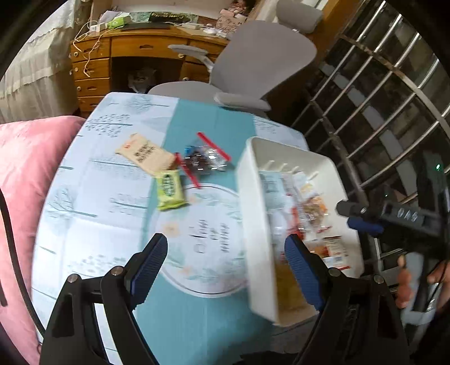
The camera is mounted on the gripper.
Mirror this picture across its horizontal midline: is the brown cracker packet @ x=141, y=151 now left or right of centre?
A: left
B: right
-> A
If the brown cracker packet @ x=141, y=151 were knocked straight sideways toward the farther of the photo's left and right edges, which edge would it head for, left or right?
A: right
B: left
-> A
